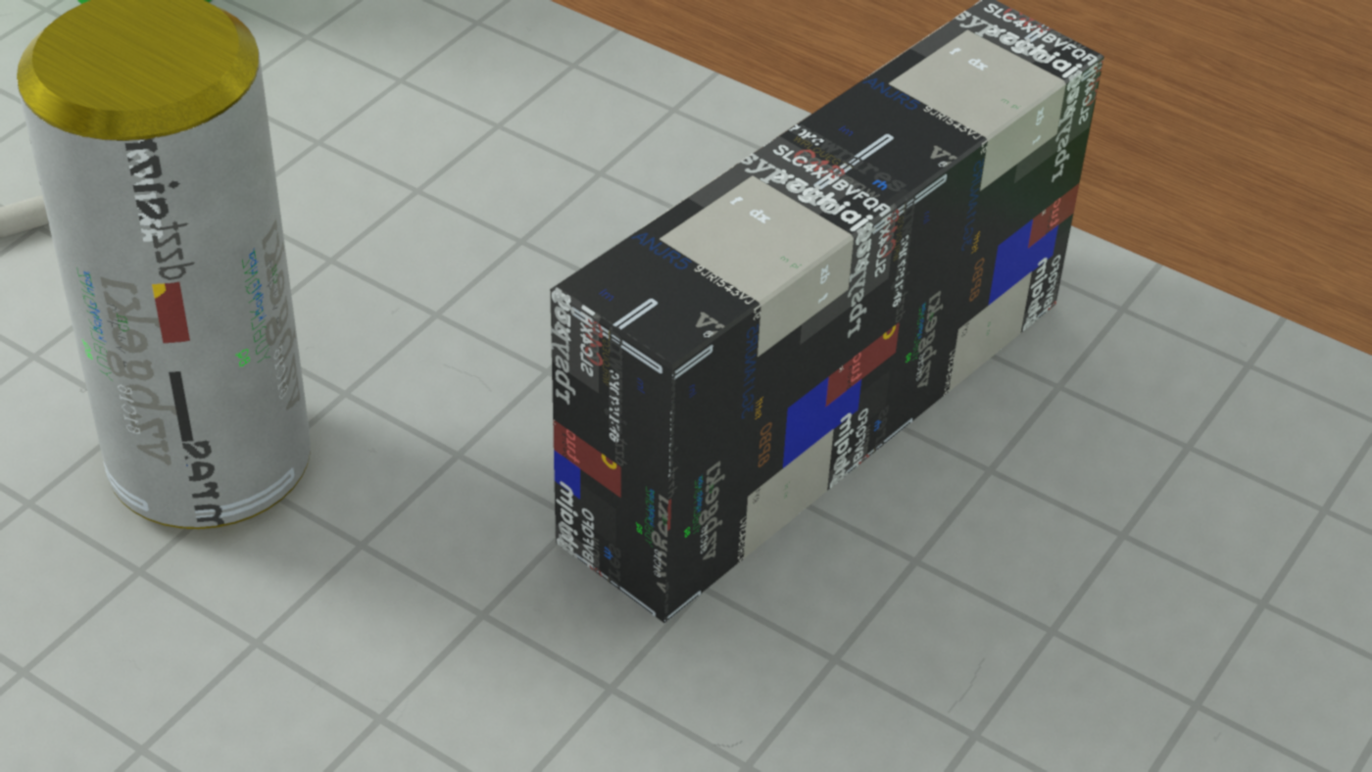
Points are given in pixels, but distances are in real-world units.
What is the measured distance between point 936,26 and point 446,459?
1.64 metres

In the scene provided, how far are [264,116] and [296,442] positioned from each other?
0.10 metres

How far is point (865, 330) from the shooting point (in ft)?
1.81

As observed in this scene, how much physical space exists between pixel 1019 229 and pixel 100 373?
24.0cm

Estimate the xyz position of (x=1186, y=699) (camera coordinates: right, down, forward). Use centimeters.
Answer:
(12.1, 7.6, 53.8)

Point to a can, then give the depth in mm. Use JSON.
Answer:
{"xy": [171, 254], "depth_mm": 499}

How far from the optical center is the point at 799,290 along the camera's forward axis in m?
0.51

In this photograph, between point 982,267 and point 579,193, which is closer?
point 982,267

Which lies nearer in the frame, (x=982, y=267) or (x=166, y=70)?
(x=166, y=70)

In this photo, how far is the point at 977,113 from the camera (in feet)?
1.82

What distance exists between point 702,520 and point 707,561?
1.8cm

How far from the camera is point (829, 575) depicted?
1.847ft

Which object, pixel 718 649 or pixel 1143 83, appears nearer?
pixel 718 649

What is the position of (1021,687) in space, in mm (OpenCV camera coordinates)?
(82, 73, 539)

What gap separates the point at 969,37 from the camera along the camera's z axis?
0.58m

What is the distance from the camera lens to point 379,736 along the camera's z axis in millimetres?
524

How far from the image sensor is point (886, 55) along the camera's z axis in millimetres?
2121

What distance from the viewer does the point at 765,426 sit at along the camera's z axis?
0.54 meters
